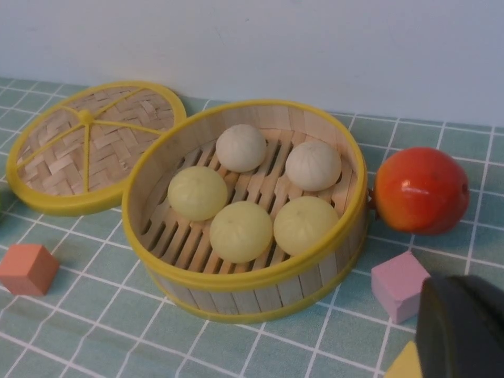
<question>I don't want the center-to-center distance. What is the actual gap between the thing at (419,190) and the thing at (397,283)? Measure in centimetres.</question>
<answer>2.5 cm</answer>
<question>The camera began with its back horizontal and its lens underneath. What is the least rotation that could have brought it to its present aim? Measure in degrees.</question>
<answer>43 degrees</answer>
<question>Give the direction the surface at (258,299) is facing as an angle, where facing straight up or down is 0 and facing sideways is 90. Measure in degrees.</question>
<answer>88 degrees</answer>
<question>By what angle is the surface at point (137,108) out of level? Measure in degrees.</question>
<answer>4 degrees</answer>
